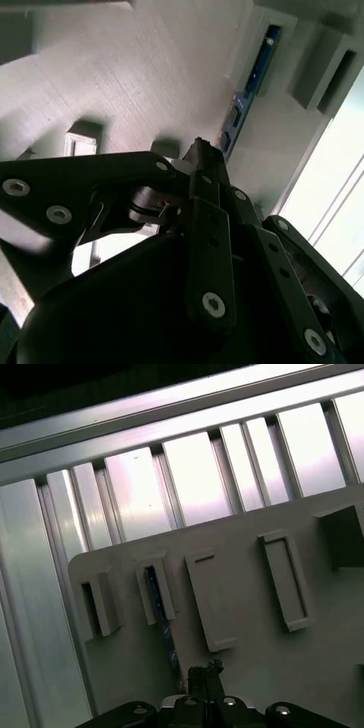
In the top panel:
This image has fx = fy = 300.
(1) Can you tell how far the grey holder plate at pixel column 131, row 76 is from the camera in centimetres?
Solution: Approximately 15.8 cm
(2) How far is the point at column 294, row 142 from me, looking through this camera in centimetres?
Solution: Approximately 17.7 cm
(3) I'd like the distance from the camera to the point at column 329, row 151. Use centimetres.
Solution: Approximately 18.5 cm
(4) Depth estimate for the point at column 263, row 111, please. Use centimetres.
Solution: Approximately 16.7 cm
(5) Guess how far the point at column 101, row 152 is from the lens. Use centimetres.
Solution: Approximately 18.4 cm
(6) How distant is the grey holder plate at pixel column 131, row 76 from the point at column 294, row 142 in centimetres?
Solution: Approximately 10.1 cm
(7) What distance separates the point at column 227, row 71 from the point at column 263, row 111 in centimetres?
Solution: Approximately 3.1 cm
